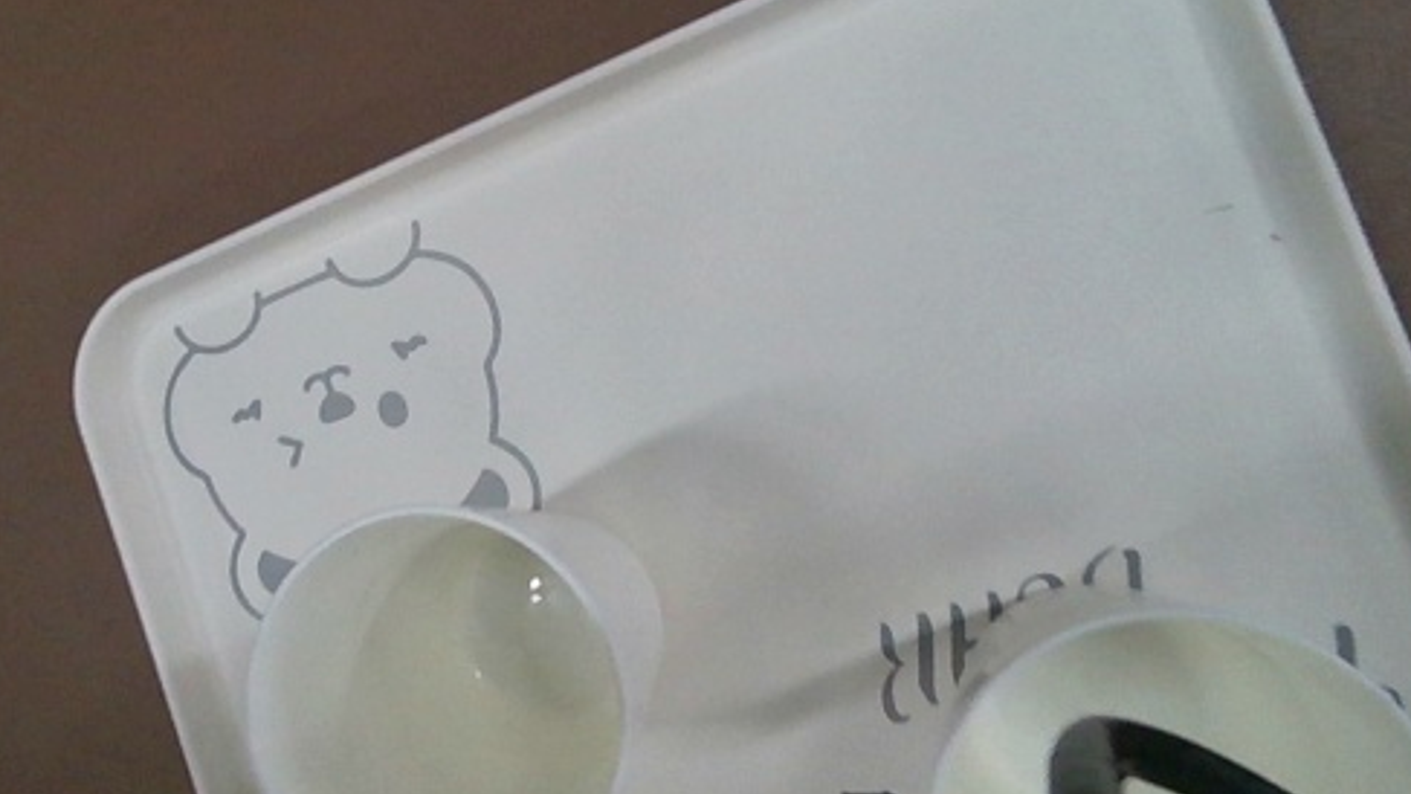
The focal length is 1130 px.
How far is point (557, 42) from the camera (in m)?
0.28
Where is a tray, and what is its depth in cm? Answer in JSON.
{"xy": [893, 346], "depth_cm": 26.4}
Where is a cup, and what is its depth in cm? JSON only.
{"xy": [436, 705], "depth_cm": 28.1}
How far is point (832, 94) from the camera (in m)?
0.27
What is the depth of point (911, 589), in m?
0.26
